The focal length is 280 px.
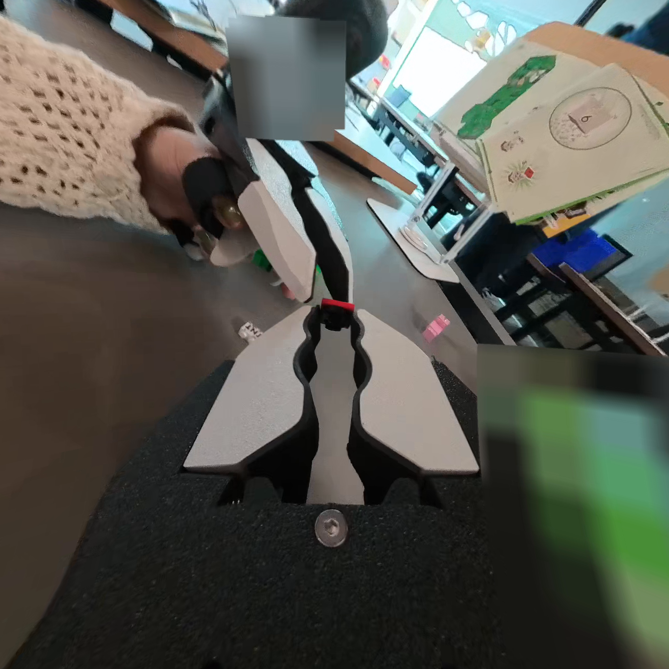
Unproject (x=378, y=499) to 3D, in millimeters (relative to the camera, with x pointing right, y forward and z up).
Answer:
(30, 191, -112)

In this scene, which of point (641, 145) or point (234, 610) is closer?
point (234, 610)

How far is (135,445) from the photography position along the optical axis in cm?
13.7

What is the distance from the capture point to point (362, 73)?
4.473 m

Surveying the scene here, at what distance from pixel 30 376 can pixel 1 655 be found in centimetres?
9.9

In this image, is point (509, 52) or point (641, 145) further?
point (509, 52)

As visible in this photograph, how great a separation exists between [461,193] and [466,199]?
54 millimetres

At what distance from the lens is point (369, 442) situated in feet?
0.225

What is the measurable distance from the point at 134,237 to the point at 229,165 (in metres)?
0.126

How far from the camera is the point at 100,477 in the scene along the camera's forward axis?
4.85 inches

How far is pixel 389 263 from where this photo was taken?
453 millimetres

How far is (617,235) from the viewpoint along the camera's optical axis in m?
2.988

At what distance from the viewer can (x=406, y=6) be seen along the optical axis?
16.052 feet

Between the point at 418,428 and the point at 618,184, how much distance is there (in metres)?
0.475

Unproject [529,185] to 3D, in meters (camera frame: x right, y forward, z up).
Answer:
(0.264, 0.380, 0.201)

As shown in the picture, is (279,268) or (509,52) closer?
(279,268)

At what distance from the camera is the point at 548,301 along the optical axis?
74.56 inches
